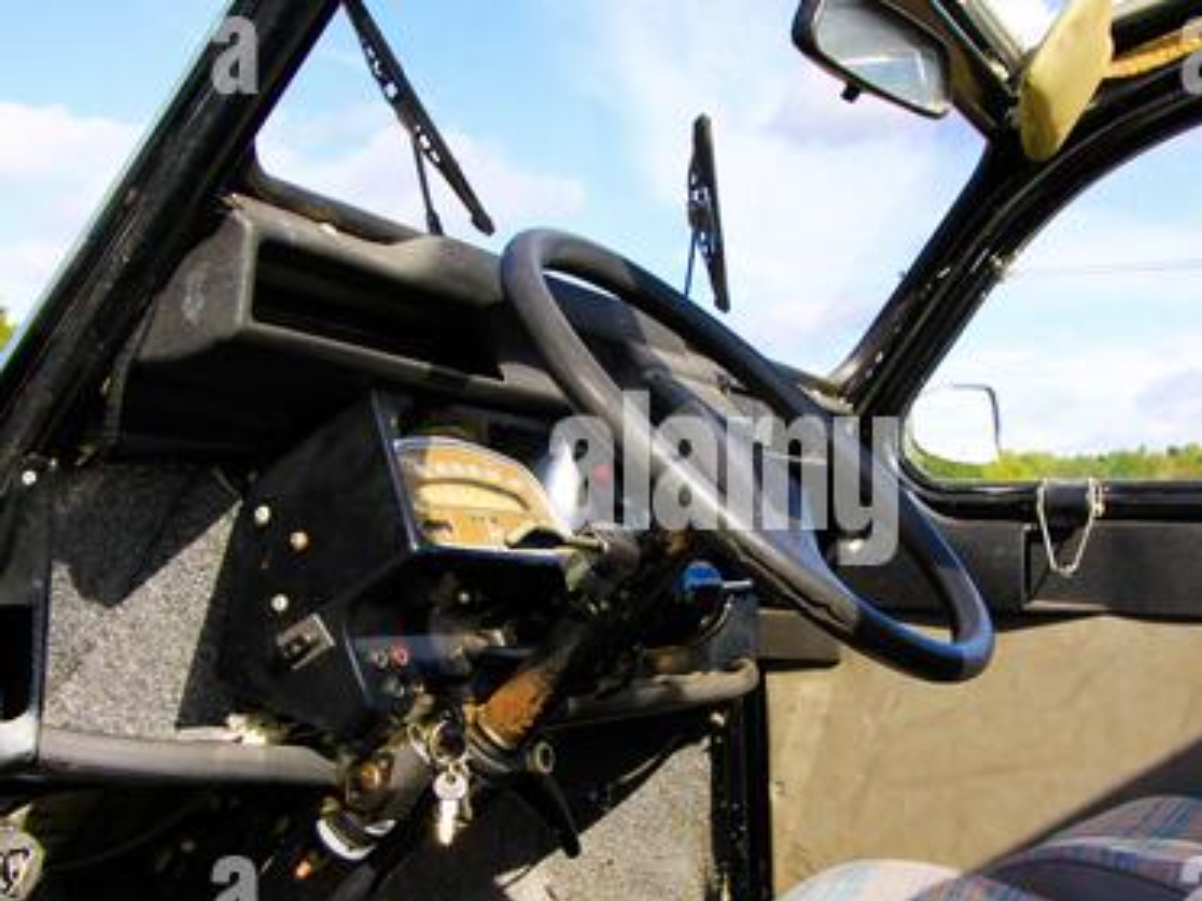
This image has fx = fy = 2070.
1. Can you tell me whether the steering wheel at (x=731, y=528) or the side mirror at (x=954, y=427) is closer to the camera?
steering wheel
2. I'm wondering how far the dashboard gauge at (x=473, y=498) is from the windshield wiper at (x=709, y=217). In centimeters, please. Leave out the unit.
38
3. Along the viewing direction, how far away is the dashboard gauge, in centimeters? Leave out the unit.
174
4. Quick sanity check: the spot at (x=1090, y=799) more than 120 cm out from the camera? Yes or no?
yes
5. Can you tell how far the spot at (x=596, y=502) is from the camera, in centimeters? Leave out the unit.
181
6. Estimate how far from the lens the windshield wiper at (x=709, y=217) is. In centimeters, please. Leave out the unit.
192
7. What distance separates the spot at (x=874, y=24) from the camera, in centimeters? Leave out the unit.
170
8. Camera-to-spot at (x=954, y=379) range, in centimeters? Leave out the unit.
225
